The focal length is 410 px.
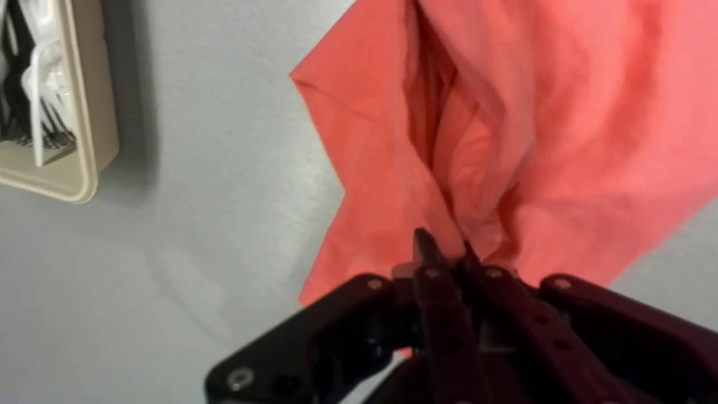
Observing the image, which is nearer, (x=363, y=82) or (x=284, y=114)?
(x=363, y=82)

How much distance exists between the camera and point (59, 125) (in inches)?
12.02

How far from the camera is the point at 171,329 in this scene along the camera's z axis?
38.9 centimetres

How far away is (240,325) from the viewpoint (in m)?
0.355

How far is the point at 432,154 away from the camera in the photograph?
20.5 cm

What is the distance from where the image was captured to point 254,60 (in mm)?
263

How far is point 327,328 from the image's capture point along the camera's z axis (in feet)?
0.330

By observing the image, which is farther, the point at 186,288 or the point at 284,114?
the point at 186,288

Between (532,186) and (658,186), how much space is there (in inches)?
2.19

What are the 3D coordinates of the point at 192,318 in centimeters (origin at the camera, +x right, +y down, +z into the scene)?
(-15.2, 10.5, 37.4)

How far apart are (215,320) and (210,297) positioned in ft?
0.078

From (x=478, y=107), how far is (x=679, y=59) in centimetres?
8.4

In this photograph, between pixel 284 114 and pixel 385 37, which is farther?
pixel 284 114

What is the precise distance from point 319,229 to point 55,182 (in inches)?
7.73

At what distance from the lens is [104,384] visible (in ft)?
1.521

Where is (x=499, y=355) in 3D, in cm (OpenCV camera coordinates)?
(3.2, 3.5, 9.5)

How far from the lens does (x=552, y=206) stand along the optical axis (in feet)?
0.650

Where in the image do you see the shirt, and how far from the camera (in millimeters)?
(605,141), 190 millimeters
